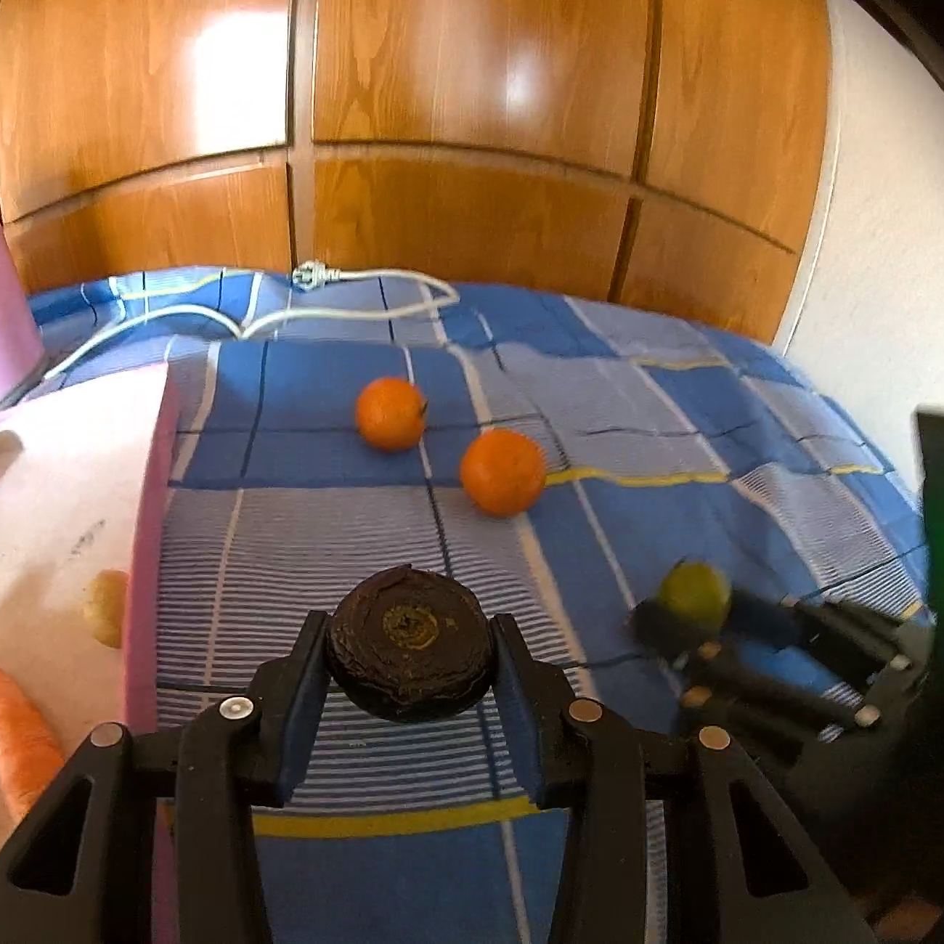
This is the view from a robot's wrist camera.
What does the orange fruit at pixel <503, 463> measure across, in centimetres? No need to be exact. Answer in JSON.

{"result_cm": 4}

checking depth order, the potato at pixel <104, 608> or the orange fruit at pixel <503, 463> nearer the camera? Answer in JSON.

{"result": "potato"}

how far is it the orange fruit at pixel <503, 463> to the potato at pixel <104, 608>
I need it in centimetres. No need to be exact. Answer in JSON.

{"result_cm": 17}

